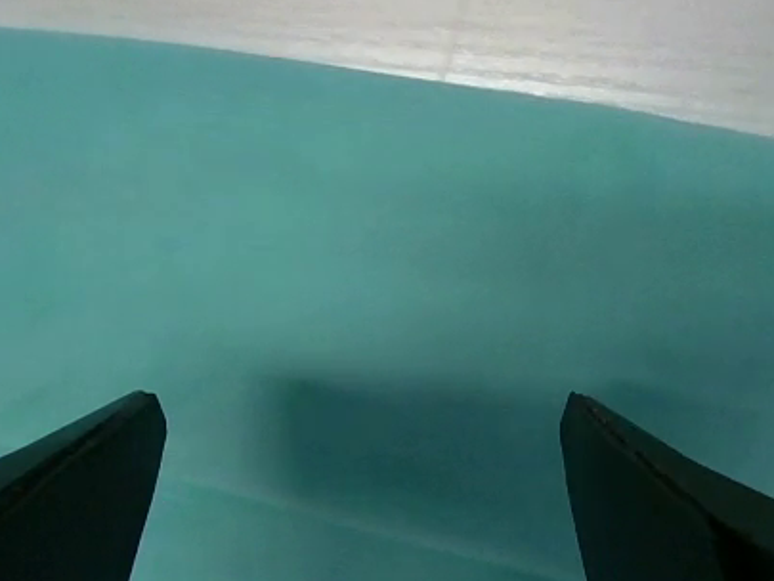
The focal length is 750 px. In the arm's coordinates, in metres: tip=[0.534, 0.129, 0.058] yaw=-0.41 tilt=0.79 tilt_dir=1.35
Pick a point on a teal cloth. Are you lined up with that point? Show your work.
Teal cloth: pixel (364, 278)
Where the gripper would land if lowered vertically: (400, 373)
Gap right in the picture ≈ -0.009 m
Gap up in the picture ≈ 0.024 m
Picture right, in the arm's axes = (cos(yaw), sin(yaw)) = (cos(-0.41), sin(-0.41)) = (0.917, -0.399)
Picture up, in the arm's axes = (-sin(yaw), cos(yaw)) = (0.399, 0.917)
Move = gap right · picture right + gap up · picture up = -0.009 · (0.917, -0.399) + 0.024 · (0.399, 0.917) = (0.001, 0.026) m
New position = tip + move = (0.534, 0.129) + (0.001, 0.026) = (0.535, 0.155) m
Distance to move = √(0.001² + 0.026²) = 0.026 m
Lined up (within 0.02 m)? 0.026 ≥ 0.02, so no
